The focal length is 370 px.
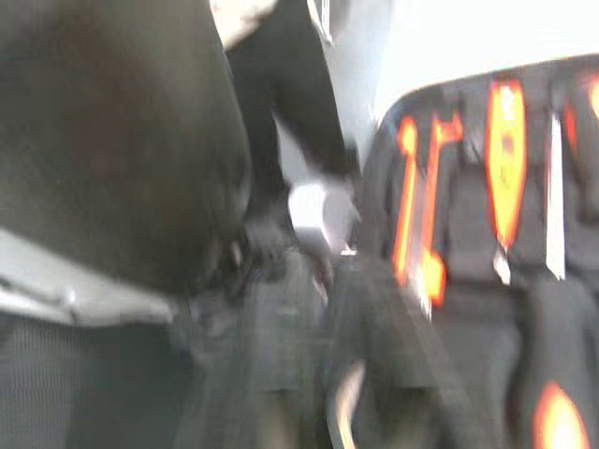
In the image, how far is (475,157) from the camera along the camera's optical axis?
0.197m

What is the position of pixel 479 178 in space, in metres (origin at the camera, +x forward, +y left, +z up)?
(0.189, -0.092, 0.024)

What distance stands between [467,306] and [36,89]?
0.600ft

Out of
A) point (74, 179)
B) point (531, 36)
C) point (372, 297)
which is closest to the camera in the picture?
point (372, 297)

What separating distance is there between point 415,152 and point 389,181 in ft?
0.079

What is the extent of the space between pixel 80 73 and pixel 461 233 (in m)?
0.177

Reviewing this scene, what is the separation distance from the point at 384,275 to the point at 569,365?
0.097 meters

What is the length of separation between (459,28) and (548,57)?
0.283 ft

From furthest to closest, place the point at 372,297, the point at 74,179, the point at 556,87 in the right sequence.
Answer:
1. the point at 556,87
2. the point at 74,179
3. the point at 372,297

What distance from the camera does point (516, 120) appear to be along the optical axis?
0.649 ft

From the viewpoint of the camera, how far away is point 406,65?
0.306 m

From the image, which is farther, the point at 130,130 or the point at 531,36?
the point at 531,36

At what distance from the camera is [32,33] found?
0.114m

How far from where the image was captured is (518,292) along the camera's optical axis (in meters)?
0.154

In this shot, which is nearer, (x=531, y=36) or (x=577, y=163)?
(x=577, y=163)

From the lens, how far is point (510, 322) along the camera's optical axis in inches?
5.86

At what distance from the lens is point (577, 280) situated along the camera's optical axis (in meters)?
0.145

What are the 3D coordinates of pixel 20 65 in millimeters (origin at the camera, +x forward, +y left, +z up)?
(112, 86, 49)

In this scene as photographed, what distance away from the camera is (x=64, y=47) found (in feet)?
0.407

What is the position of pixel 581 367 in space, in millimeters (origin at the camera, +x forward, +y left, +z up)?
(131, -101, -52)

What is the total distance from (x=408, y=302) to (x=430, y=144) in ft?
0.530

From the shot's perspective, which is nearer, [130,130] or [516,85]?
[130,130]

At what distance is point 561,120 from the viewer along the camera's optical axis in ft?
0.608
